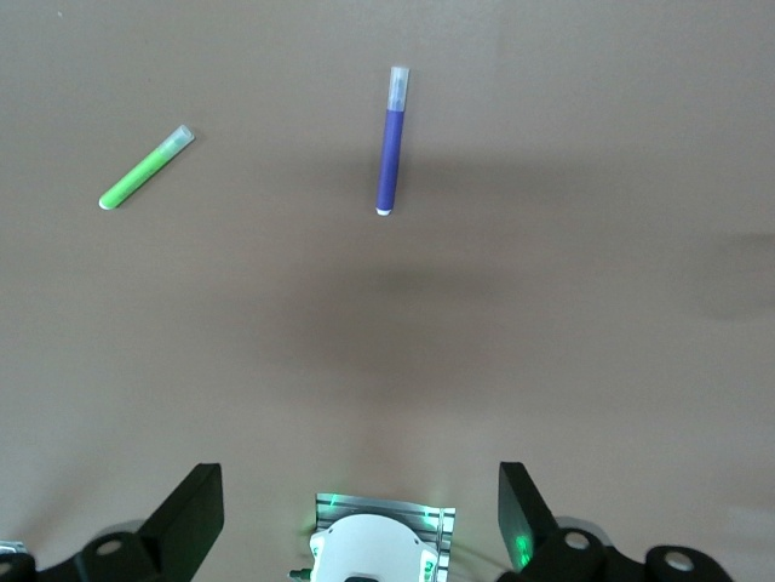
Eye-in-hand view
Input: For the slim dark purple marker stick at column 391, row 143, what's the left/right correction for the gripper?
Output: The lateral offset of the slim dark purple marker stick at column 391, row 143 from the gripper fingertips is 1.0 centimetres right.
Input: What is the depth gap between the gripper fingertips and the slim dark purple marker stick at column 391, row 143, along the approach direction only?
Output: Counting only the direction the gripper points, the slim dark purple marker stick at column 391, row 143 is ahead of the jaw tips by 27.9 centimetres.
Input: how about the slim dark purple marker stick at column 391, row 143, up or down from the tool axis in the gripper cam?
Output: From the wrist cam's viewpoint, getting the tool on the slim dark purple marker stick at column 391, row 143 means going up.
